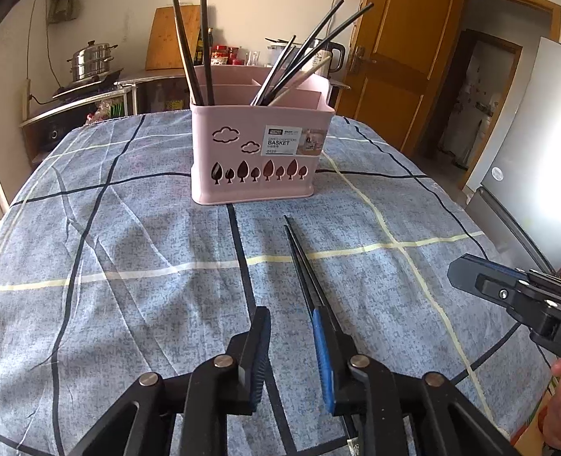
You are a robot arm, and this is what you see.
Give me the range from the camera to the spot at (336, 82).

Roughly 1200 millimetres from the viewpoint.

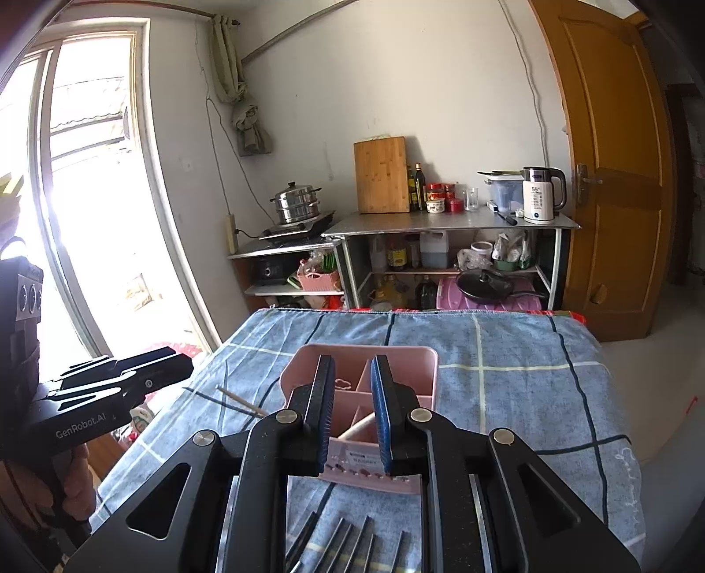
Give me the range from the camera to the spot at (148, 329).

Roughly 2457 millimetres from the viewpoint.

